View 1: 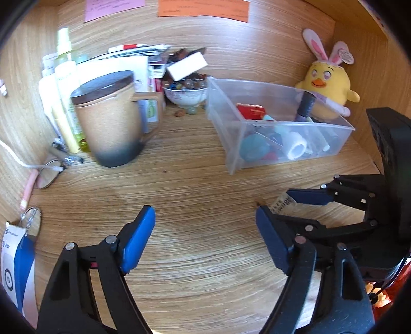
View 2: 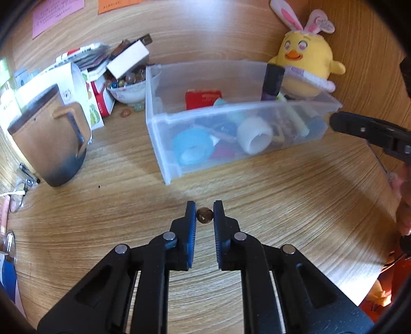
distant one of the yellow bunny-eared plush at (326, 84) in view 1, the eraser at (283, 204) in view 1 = The yellow bunny-eared plush.
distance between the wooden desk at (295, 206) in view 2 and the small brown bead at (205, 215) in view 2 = 0.10 m.
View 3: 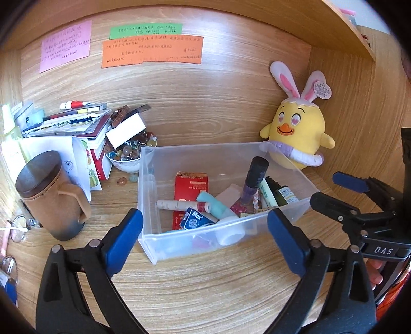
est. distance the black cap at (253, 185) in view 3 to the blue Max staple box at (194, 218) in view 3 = 0.10 m.
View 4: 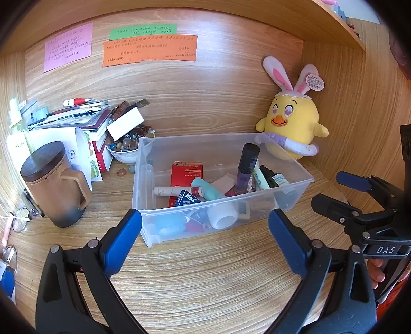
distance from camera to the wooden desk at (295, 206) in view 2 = 0.14 m.
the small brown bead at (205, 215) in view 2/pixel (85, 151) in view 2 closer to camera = The small brown bead at (205, 215) in view 2.
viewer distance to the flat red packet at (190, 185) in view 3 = 0.26 m.
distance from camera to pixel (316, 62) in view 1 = 0.29 m.
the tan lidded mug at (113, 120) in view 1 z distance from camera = 0.15 m.
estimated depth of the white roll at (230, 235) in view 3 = 0.18 m.
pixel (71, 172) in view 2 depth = 0.15 m.
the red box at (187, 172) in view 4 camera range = 0.27 m.
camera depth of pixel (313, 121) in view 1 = 0.28 m.
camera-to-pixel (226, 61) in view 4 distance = 0.32 m.
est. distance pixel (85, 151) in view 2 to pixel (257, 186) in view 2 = 0.24 m.
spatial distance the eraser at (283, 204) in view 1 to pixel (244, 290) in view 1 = 0.10 m.
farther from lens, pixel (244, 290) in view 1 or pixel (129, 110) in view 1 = Pixel (129, 110) in view 1.
